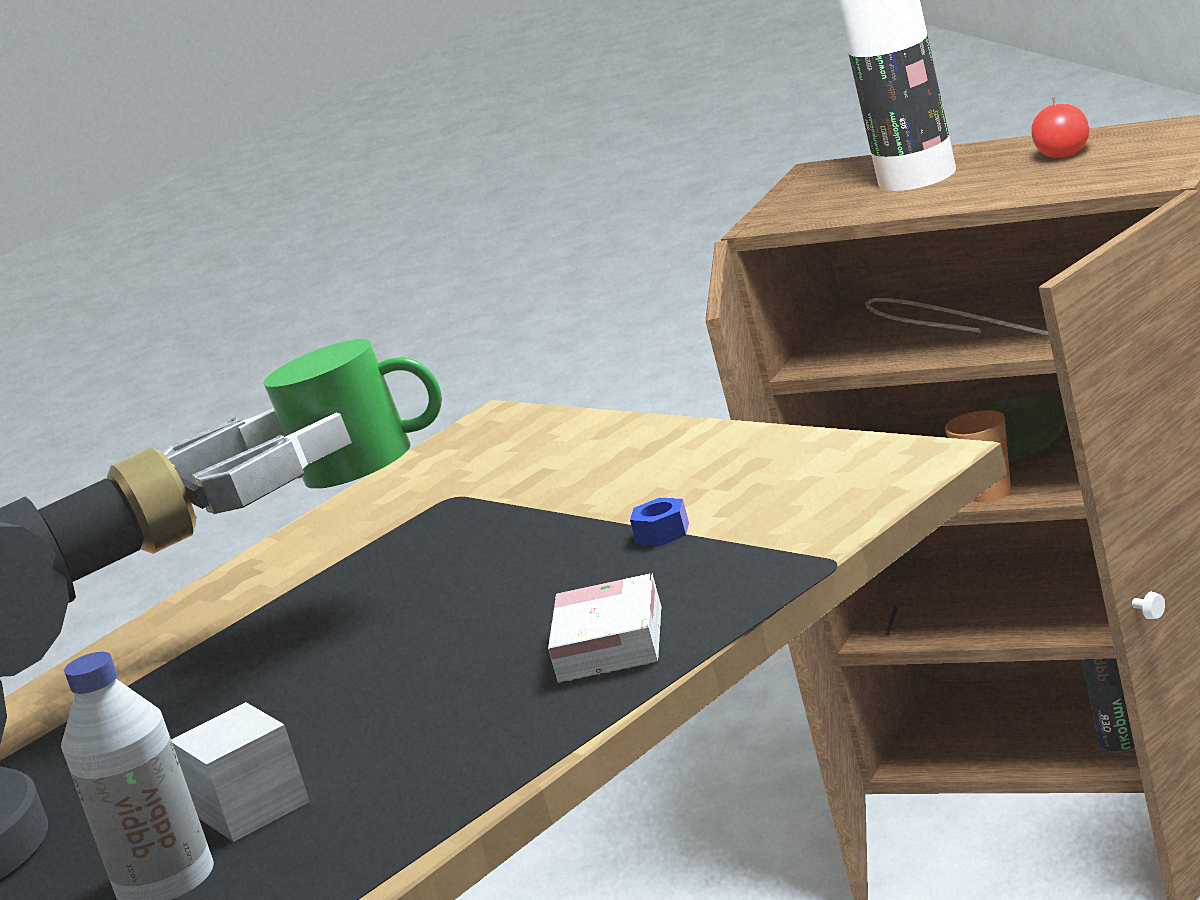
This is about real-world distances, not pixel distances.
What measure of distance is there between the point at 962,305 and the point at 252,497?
4.598 feet

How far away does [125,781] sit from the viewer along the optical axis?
169.3cm

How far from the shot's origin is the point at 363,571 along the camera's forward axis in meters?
2.147

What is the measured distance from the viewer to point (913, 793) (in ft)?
10.680

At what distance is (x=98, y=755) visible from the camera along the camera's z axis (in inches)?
66.37

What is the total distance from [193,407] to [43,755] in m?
3.402

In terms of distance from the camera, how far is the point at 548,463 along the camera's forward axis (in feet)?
7.428

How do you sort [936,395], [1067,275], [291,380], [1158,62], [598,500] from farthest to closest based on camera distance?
[1158,62] → [936,395] → [1067,275] → [598,500] → [291,380]

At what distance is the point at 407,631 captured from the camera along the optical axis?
201.7cm

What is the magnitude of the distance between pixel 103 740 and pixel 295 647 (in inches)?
14.38

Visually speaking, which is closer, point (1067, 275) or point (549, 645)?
point (549, 645)

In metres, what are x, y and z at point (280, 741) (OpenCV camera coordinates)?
(-0.206, 0.188, 1.781)

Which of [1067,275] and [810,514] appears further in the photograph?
[1067,275]

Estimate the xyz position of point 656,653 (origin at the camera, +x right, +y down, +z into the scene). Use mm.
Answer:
(38, 137, 1862)

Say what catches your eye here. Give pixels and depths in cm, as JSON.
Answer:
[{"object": "nut", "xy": [659, 521], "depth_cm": 203.9}, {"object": "box", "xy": [605, 628], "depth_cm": 186.5}]

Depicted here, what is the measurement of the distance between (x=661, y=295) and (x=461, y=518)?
307.7 cm

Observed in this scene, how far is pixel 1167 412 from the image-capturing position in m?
2.780

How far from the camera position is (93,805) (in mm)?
1705
